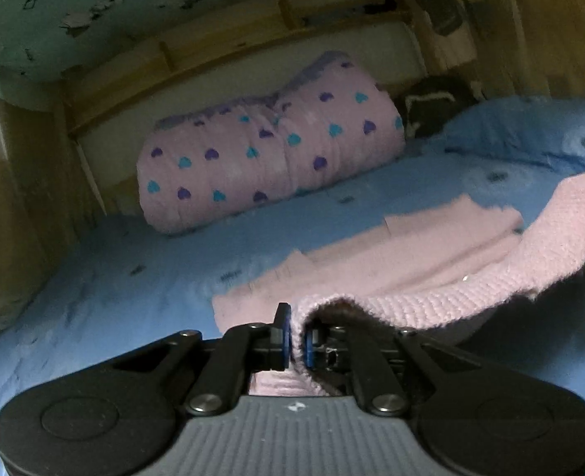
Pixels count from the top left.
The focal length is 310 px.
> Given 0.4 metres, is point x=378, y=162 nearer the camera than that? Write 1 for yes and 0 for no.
0
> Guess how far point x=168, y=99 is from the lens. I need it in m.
1.293 metres
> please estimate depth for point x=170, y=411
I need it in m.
0.055 metres
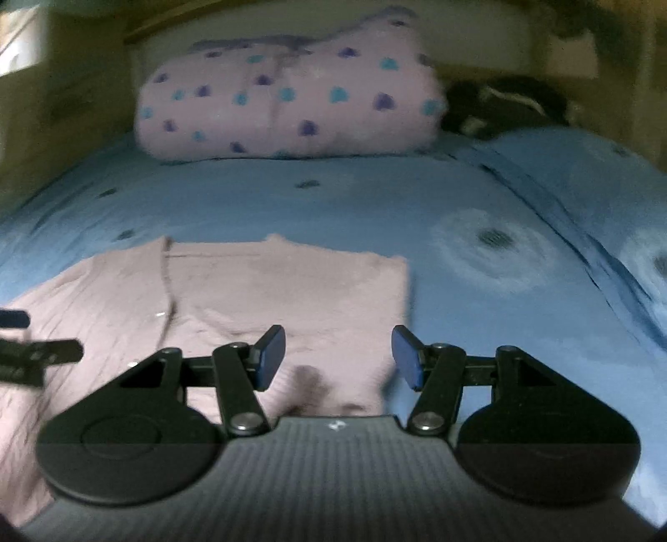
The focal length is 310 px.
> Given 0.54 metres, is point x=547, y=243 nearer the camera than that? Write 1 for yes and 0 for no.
1
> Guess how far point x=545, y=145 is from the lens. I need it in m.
0.512 metres
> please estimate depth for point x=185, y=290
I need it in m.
0.315 metres
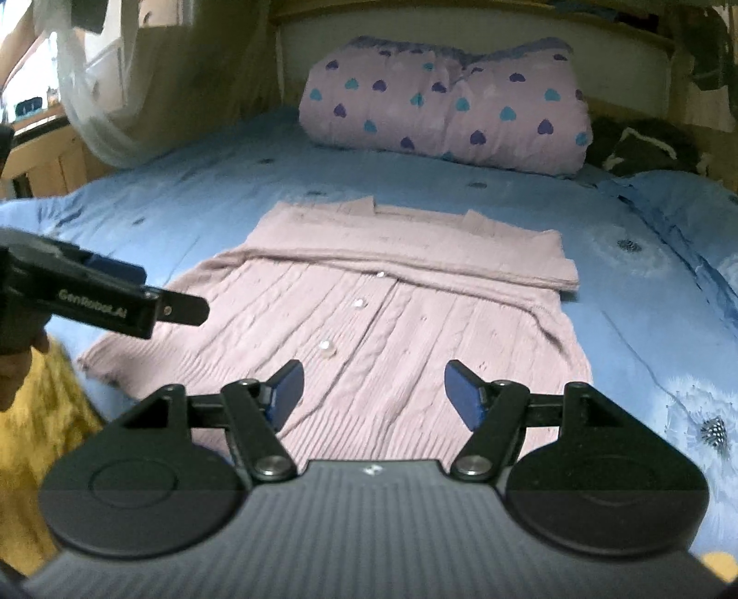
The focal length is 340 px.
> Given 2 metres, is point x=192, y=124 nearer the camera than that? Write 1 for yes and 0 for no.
1
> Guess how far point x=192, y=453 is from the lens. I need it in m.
0.054 metres
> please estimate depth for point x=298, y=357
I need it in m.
0.269 metres
